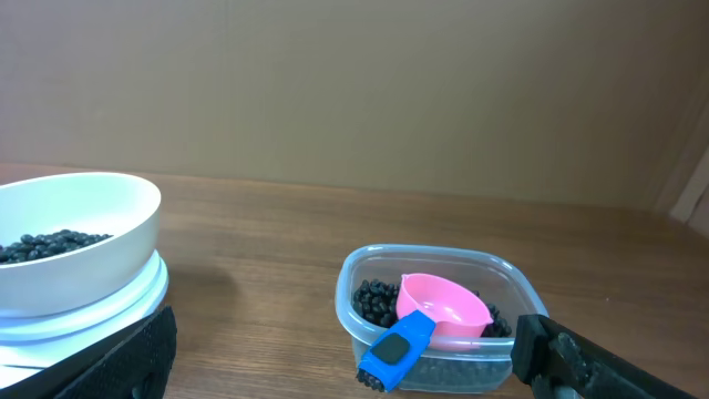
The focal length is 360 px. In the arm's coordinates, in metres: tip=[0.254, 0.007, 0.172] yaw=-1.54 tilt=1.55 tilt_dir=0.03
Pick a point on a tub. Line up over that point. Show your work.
Tub: pixel (452, 375)
Going straight down, the gripper lands: below the picture
Gap right in the picture ≈ 0.082 m
Gap up in the picture ≈ 0.106 m
Picture right, in the arm's axes = (cos(yaw), sin(yaw)) = (cos(-1.54), sin(-1.54)) = (0.031, -1.000)
Picture up, in the arm's axes = (-sin(yaw), cos(yaw)) = (1.000, 0.031)
Move = gap right * picture right + gap up * picture up = 0.082 * (0.031, -1.000) + 0.106 * (1.000, 0.031) = (0.109, -0.079) m
Goal = tip + move = (0.254, 0.007) + (0.109, -0.079) = (0.363, -0.072) m
Distance to move = sqrt(0.109^2 + (-0.079)^2) = 0.135 m
Lined up already (within 0.02 m)? 0.135 >= 0.02, so no
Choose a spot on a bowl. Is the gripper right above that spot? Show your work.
Bowl: pixel (76, 261)
Going straight down, the gripper lands: below the picture
Gap right in the picture ≈ -0.190 m
Gap up in the picture ≈ 0.138 m
Picture right, in the arm's axes = (cos(yaw), sin(yaw)) = (cos(-1.54), sin(-1.54)) = (0.031, -1.000)
Picture up, in the arm's axes = (-sin(yaw), cos(yaw)) = (1.000, 0.031)
Move = gap right * picture right + gap up * picture up = -0.190 * (0.031, -1.000) + 0.138 * (1.000, 0.031) = (0.132, 0.194) m
Goal = tip + move = (0.254, 0.007) + (0.132, 0.194) = (0.386, 0.201) m
Distance to move = sqrt(0.132^2 + 0.194^2) = 0.235 m
Lined up (within 0.02 m)? 0.235 >= 0.02, so no
